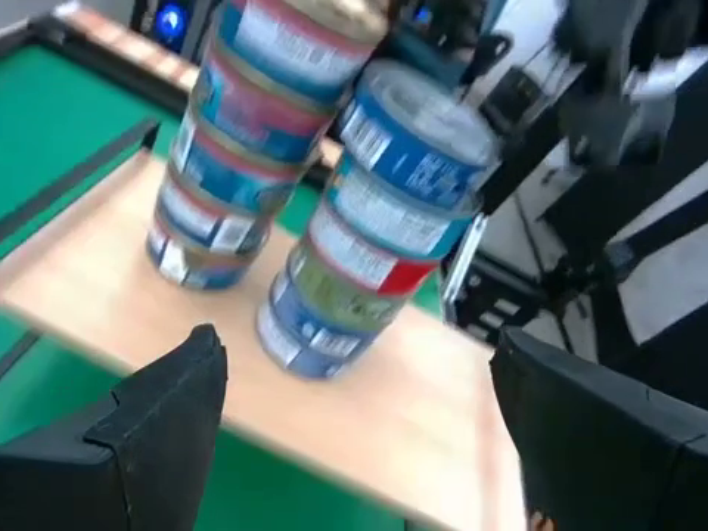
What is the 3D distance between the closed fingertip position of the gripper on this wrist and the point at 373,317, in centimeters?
19.2

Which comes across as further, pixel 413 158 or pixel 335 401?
pixel 335 401

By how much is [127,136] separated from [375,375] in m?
0.270

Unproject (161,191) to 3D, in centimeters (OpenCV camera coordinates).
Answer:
(-12.8, -4.9, 30.6)

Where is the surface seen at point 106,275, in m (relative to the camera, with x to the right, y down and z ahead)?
(-0.166, 0.006, 0.307)

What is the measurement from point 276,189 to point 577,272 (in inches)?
30.31

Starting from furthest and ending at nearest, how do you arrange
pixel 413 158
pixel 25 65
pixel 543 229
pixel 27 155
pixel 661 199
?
pixel 543 229, pixel 661 199, pixel 25 65, pixel 27 155, pixel 413 158

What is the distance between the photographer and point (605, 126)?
0.926 ft

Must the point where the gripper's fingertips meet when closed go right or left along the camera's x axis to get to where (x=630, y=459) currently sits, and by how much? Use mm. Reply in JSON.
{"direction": "right", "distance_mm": 37}

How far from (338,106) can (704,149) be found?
3.037 meters

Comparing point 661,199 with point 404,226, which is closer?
point 404,226

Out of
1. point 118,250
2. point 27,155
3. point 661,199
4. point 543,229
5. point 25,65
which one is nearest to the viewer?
point 118,250

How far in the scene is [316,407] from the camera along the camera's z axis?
324mm

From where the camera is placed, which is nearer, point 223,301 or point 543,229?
point 223,301

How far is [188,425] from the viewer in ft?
0.256

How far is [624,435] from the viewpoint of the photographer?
6.9 cm

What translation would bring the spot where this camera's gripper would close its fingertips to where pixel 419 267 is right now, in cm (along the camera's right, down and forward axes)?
(3.5, -1.9, 16.5)

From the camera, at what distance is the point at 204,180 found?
10.80 inches

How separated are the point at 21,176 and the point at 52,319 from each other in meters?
0.345

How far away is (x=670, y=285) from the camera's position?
2.423 m

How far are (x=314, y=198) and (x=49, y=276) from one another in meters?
0.525

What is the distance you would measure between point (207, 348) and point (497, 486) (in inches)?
13.06

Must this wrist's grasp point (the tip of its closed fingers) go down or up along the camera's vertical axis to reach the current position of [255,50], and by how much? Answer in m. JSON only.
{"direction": "up", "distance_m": 0.124}

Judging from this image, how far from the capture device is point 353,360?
13.40 inches

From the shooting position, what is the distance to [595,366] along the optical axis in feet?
0.283

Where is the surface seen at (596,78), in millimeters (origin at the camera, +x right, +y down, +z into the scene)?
(147, -113, 303)

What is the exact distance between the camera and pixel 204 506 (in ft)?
1.272
